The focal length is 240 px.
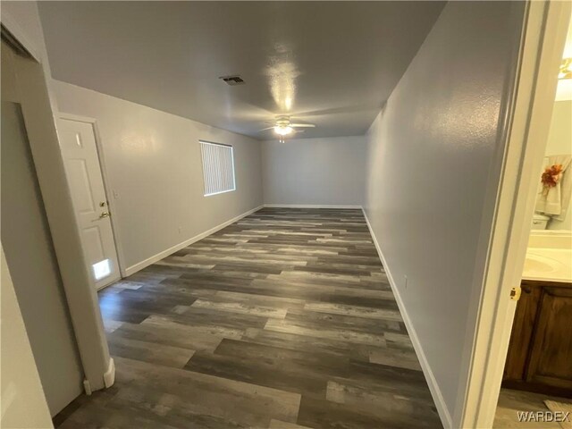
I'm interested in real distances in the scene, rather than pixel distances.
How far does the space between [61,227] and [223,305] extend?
1.67m

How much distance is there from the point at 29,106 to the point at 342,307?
280cm

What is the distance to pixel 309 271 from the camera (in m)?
3.43

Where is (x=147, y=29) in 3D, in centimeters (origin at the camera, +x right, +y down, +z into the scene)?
(-91, -121, 158)

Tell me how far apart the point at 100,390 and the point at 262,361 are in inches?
44.2

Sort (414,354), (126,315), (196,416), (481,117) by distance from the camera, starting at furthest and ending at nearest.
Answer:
(126,315) > (414,354) > (196,416) > (481,117)

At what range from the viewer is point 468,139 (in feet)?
3.72

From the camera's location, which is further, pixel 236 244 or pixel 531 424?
pixel 236 244

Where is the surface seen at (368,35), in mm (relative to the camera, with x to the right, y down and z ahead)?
(585, -1268, 1702)

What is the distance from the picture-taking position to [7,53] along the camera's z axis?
3.99ft

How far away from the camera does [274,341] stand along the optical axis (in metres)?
2.08

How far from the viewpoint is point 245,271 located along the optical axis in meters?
3.48

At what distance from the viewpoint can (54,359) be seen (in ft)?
4.83

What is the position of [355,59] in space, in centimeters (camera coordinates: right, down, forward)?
(60, -134, 208)

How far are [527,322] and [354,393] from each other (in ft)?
3.69

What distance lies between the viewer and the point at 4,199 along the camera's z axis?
1218 mm

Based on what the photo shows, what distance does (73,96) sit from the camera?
2.67m

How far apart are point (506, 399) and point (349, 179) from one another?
6.56 metres

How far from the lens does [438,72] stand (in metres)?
1.50

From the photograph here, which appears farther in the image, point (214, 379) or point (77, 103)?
point (77, 103)

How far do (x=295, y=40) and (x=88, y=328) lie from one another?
2.42 m

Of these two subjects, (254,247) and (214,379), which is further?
(254,247)

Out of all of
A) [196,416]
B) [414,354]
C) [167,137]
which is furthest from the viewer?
[167,137]
